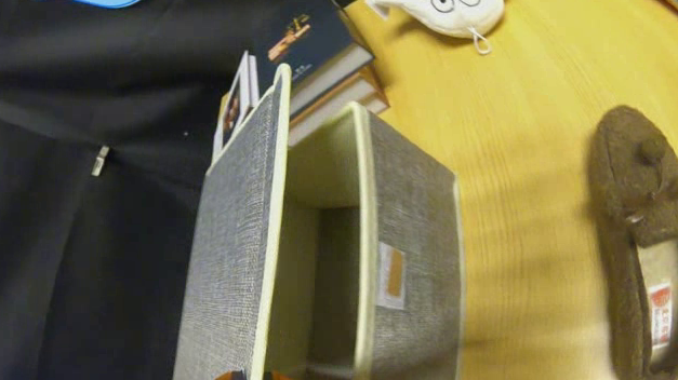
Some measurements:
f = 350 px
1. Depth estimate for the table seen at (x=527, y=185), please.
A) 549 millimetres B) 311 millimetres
B)
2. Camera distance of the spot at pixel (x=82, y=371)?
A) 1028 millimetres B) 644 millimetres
B)
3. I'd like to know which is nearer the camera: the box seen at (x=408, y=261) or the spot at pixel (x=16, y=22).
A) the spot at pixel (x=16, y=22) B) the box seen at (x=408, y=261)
B)
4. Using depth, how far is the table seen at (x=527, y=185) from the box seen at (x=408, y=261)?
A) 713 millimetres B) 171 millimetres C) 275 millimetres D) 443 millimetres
B)
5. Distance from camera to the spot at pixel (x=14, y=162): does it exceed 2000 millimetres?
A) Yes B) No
B)
